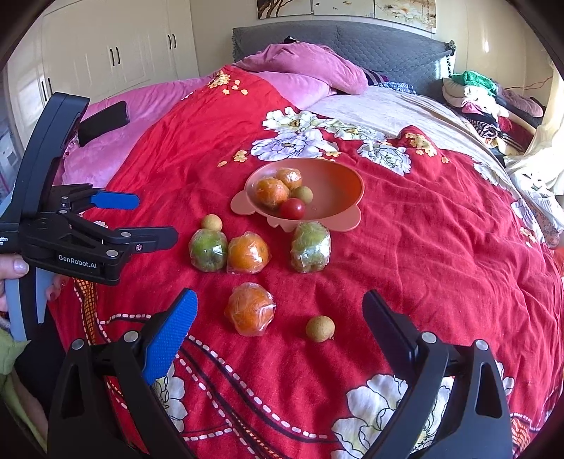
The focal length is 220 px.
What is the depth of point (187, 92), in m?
0.415
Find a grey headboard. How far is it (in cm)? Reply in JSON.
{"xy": [408, 67], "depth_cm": 115.1}
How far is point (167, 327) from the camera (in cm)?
7.9
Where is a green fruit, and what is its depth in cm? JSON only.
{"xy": [208, 244], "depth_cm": 20.8}
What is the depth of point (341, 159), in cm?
32.9
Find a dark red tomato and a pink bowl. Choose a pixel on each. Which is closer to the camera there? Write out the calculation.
Dark red tomato: at (292, 209), depth: about 24.8 cm
Pink bowl: at (337, 187), depth: about 28.3 cm
Comparison: 24.8 < 28.3
Answer: dark red tomato
